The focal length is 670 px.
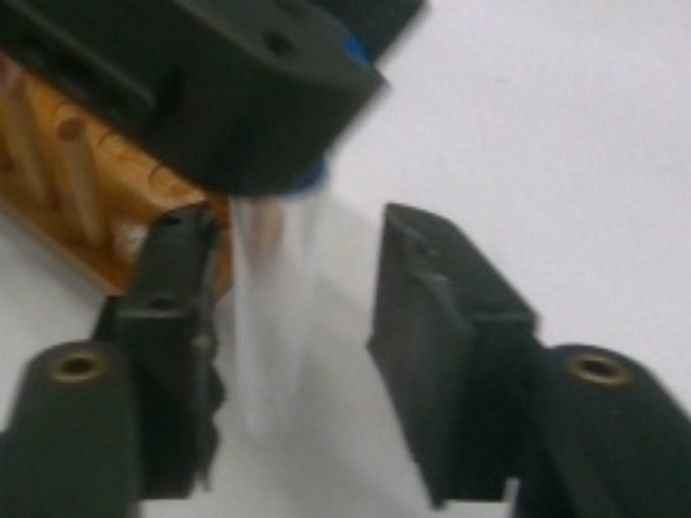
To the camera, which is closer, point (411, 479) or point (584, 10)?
point (411, 479)

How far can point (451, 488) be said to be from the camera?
106 millimetres

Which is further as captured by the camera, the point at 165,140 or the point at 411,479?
the point at 411,479

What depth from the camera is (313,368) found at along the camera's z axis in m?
0.237

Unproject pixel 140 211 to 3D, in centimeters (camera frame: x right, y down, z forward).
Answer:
(-7.9, -1.8, 24.9)

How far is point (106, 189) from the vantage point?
252 mm

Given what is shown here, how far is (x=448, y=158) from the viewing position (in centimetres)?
30.8

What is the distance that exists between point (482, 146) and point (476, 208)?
0.128ft

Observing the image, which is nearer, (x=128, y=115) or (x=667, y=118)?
(x=128, y=115)

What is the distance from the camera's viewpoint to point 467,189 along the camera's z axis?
0.298 metres

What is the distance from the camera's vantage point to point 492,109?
1.088 feet

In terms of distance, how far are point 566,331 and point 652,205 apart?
0.271 feet

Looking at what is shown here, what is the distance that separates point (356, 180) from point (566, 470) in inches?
8.69

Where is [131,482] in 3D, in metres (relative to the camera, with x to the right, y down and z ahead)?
(-0.022, 0.023, 0.067)

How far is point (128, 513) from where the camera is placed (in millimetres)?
63

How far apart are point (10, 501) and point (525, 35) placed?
364 millimetres

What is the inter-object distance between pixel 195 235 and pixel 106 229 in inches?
5.75

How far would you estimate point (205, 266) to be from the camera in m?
0.088

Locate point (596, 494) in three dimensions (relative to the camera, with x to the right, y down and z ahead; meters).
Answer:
(0.025, 0.024, 0.076)

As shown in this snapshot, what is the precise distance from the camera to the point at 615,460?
8.0cm

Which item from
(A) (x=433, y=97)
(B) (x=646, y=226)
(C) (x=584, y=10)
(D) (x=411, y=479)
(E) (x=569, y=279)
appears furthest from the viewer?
(C) (x=584, y=10)

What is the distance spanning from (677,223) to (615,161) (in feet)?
0.123

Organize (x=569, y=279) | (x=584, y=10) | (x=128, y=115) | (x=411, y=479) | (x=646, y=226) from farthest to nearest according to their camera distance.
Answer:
1. (x=584, y=10)
2. (x=646, y=226)
3. (x=569, y=279)
4. (x=411, y=479)
5. (x=128, y=115)
